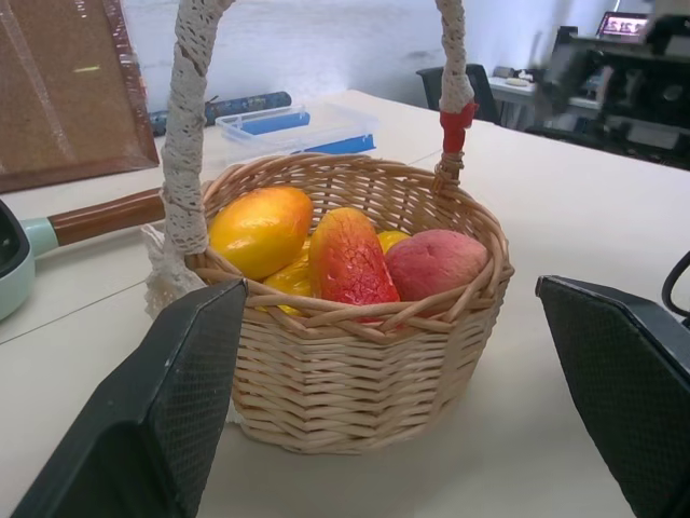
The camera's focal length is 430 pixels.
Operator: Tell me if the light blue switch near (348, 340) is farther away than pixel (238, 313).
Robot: No light blue switch in this image
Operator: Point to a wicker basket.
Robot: (356, 379)
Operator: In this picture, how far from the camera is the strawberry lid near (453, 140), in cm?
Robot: Strawberry lid not visible
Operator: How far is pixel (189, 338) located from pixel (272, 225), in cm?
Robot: 19.0
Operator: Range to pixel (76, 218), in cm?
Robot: 35.8
